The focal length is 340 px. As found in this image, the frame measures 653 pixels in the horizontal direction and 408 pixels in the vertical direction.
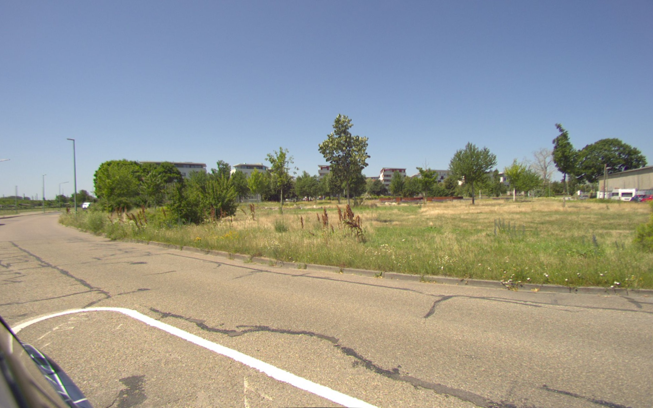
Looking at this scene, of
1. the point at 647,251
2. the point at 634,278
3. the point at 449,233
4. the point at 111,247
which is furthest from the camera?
the point at 111,247

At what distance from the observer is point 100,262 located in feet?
31.9

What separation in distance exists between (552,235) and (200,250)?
11329 millimetres

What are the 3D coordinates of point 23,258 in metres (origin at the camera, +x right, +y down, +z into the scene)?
(-9.29, 1.68, 10.58)

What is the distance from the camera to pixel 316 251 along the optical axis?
8.88 m

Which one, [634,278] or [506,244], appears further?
[506,244]

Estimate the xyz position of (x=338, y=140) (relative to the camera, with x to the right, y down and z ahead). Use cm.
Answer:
(93, -318, 1788)

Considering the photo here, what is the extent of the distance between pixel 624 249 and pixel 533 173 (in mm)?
71197

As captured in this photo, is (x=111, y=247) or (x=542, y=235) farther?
(x=111, y=247)

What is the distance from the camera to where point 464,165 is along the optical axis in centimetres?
3932

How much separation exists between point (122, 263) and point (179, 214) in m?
8.11

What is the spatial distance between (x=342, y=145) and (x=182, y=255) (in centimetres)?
1068

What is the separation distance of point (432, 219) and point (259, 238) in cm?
1273

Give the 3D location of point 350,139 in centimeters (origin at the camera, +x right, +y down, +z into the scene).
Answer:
(161, -338, 1864)

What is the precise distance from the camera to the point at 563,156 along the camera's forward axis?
1031 inches

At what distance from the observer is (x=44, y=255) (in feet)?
37.3

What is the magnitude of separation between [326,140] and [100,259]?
1200 centimetres

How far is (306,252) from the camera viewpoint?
30.0 feet

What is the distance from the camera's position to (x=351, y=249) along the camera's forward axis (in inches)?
357

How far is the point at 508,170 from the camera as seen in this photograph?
175ft

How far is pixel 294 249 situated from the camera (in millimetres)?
9331

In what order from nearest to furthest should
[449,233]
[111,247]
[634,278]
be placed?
1. [634,278]
2. [449,233]
3. [111,247]

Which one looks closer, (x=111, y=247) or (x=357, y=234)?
(x=357, y=234)
